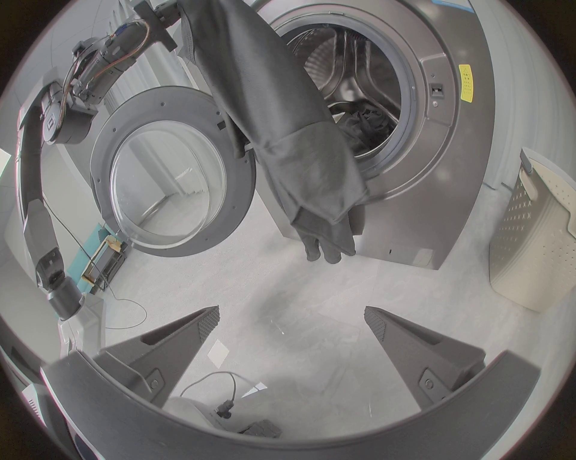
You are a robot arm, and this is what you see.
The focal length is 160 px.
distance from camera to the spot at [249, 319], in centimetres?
approximately 50.5 centimetres
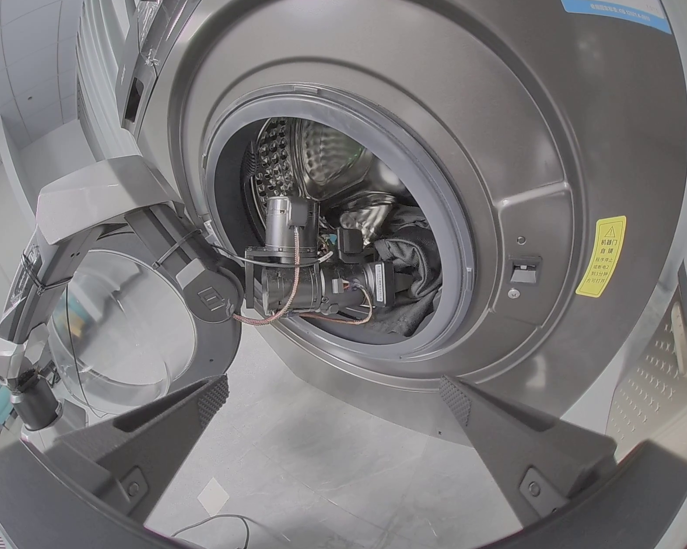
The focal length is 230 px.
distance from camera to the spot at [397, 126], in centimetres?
approximately 10.9 centimetres
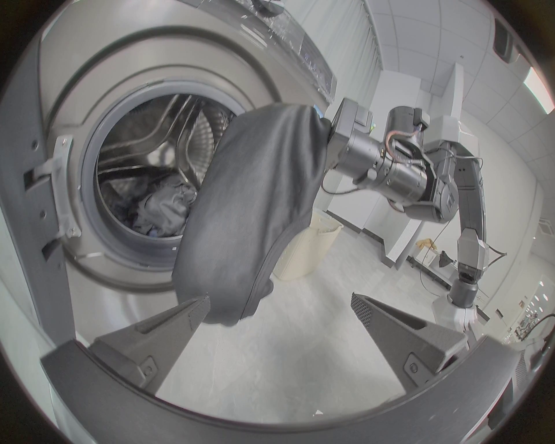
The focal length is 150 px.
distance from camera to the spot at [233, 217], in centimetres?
approximately 14.0 centimetres
